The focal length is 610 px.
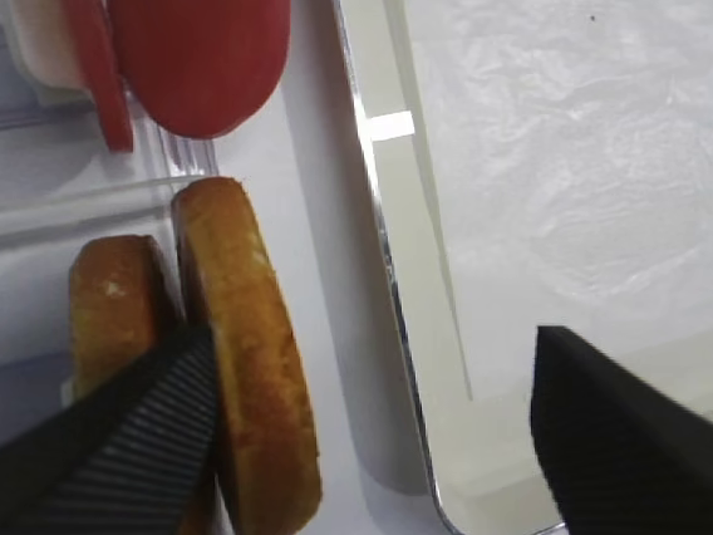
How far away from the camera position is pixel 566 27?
0.271 metres

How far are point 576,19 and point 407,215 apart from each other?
12.2 cm

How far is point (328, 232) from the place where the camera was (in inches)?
9.72

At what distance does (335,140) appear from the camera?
0.247m

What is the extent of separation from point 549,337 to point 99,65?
14.4 centimetres

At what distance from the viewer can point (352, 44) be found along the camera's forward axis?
0.797 feet

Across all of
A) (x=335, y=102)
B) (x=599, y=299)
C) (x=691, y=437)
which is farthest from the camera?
(x=599, y=299)

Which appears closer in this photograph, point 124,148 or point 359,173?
point 124,148

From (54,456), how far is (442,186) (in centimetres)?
20.3

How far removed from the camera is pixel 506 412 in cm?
26.8

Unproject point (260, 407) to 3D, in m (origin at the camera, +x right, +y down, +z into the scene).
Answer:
(-0.020, 0.029, 0.131)

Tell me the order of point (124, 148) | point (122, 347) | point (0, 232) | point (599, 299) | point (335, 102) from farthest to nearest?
point (599, 299) → point (335, 102) → point (0, 232) → point (124, 148) → point (122, 347)

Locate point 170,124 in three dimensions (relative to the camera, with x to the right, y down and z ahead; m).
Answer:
(-0.060, -0.046, 0.196)

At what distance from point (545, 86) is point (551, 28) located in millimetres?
26

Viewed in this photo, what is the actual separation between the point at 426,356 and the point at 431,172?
0.250 ft

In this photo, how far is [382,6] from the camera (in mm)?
247

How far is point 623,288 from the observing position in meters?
0.283

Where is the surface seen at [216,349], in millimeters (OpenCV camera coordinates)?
(-29, 17, 131)

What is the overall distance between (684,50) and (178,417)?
0.961ft

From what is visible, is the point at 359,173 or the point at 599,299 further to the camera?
the point at 599,299

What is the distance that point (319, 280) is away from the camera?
0.809ft

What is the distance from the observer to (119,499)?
0.083 m

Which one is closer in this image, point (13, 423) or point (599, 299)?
point (13, 423)
